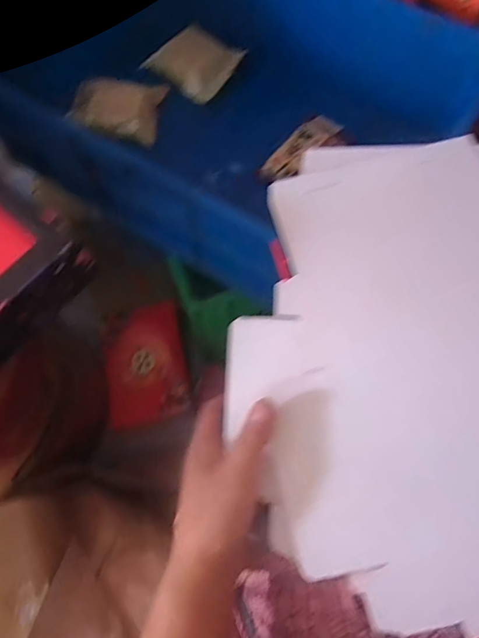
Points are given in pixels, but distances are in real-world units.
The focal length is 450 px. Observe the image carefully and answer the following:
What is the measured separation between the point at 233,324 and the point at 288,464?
0.362 ft

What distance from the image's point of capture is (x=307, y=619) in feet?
0.988

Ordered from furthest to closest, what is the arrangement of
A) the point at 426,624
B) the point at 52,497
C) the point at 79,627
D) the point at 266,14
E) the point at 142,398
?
the point at 142,398 → the point at 266,14 → the point at 52,497 → the point at 79,627 → the point at 426,624

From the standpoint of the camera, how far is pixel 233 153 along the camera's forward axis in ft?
1.999

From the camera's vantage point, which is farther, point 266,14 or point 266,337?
point 266,14

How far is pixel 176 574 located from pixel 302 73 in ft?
1.982

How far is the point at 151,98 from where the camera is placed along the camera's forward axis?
0.614m

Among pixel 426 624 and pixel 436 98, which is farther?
pixel 436 98

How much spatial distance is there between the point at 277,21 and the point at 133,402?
592mm

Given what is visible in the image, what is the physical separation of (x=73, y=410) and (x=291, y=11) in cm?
58.7

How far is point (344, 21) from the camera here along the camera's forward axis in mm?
537

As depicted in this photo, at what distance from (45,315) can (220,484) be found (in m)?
0.184

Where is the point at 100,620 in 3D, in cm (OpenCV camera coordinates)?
(-14.1, 30.5, 45.2)

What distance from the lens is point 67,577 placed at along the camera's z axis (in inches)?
18.18

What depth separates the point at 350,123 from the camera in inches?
23.92

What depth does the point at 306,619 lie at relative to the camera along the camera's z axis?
301 mm

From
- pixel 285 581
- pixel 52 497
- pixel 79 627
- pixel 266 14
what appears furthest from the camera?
pixel 266 14

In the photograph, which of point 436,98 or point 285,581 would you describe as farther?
point 436,98

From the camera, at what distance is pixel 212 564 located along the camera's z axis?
27.5 cm

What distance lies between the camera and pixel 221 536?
0.278 metres

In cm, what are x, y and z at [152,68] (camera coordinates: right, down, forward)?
(-12.4, -35.9, 64.0)

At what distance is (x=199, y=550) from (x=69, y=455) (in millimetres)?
369

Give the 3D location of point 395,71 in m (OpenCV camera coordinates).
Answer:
(0.188, -0.297, 0.535)
